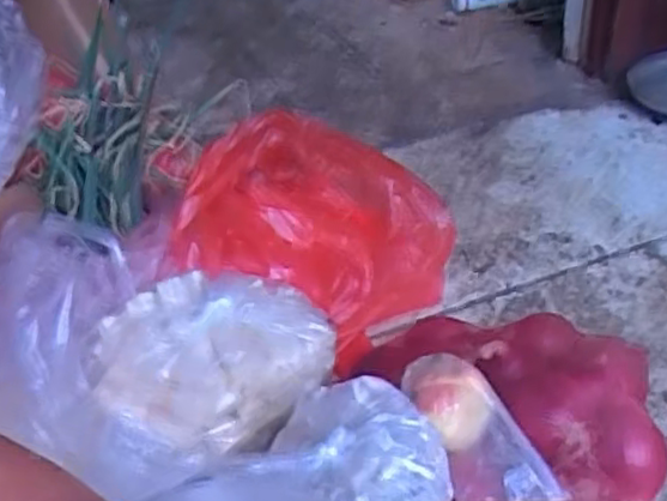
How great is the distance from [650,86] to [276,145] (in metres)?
0.676

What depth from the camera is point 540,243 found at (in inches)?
42.65

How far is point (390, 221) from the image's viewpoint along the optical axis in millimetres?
1011

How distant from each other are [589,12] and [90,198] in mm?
923

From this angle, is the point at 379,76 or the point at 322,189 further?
the point at 379,76

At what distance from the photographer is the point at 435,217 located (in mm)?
979

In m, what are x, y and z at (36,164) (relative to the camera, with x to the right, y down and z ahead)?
(-0.301, -0.087, 0.824)

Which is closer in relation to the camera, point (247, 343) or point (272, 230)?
point (247, 343)

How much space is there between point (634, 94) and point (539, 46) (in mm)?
264

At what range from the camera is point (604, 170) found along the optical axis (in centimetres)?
119.7

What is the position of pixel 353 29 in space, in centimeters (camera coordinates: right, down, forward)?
(4.1, -44.1, 160.7)

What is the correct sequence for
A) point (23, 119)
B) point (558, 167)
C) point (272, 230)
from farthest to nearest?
point (558, 167) > point (272, 230) > point (23, 119)

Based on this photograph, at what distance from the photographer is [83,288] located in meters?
0.817

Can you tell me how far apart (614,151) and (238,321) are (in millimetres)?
701

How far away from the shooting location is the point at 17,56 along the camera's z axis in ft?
2.536

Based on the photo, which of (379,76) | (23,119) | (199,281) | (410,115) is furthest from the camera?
(379,76)

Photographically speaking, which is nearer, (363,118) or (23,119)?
(23,119)

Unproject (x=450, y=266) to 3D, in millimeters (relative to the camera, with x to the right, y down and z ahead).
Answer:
(155, 21, 1058)

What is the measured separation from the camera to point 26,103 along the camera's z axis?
2.538 ft

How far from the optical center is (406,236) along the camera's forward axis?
97.4 cm

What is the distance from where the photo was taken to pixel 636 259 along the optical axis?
1048mm

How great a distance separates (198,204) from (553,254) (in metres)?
0.473

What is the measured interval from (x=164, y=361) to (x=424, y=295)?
1.159ft
